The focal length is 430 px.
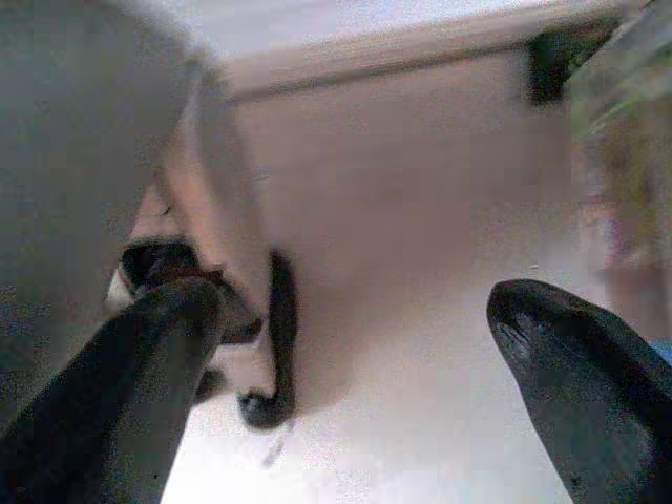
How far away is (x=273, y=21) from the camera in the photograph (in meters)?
0.421

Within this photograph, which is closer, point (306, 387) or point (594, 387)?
point (594, 387)

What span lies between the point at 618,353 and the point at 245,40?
0.443 metres

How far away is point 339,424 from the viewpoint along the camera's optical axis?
1.679 feet

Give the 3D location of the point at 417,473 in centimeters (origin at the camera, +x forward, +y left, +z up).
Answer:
(50.4, -9.6, -26.8)

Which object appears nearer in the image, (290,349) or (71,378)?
(71,378)

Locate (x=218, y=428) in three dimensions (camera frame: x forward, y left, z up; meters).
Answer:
(0.509, 0.141, -0.217)

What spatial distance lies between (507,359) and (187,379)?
68mm

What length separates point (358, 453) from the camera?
0.509 m

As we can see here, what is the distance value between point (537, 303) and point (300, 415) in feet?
1.574

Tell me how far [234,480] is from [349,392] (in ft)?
0.568

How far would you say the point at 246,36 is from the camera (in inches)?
16.60

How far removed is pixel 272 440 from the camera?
0.510m

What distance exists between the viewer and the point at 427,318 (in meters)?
0.520

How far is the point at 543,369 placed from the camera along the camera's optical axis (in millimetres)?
80

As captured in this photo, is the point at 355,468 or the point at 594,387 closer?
the point at 594,387

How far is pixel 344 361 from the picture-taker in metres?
0.518

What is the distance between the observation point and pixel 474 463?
49.7 cm

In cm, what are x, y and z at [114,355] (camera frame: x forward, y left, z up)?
(6.6, 3.5, -1.7)

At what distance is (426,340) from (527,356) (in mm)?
446
